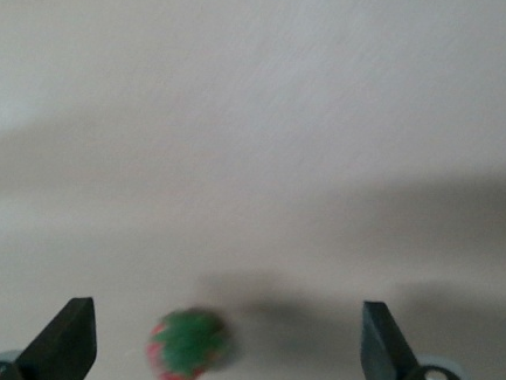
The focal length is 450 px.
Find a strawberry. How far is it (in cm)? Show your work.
Position in the image: (189, 346)
Edges: (151, 367), (223, 319)
Apparent size = √((223 − 151)² + (367 − 319)²) = 87 px
Real size ≈ 3.8 cm
Depth = focal length × real size / apparent size = 450 × 3.8 / 87 = 19.7 cm
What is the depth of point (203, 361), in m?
0.204
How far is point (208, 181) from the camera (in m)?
0.212
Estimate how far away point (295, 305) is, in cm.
20.1
